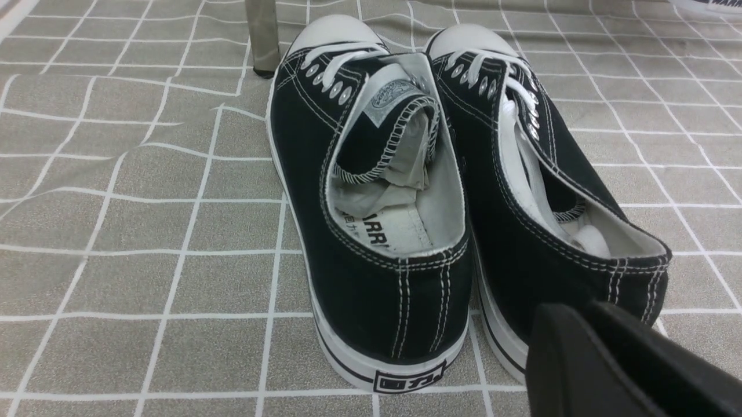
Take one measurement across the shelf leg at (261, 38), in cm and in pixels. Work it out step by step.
Actual span ≈ 2.0 cm
Opposite edges: (250, 40), (278, 37)
Span in pixels = √((278 − 250)² + (40 − 37)²) = 28 px
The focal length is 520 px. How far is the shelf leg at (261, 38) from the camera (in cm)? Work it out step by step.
Distance = focal length × actual span ÷ span in pixels = 520 × 2.0 ÷ 28 = 37.1 cm
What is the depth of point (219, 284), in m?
0.26
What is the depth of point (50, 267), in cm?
26.1
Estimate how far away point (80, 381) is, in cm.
22.0
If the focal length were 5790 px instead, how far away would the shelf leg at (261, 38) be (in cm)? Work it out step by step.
Distance = focal length × actual span ÷ span in pixels = 5790 × 2.0 ÷ 28 = 413.6 cm
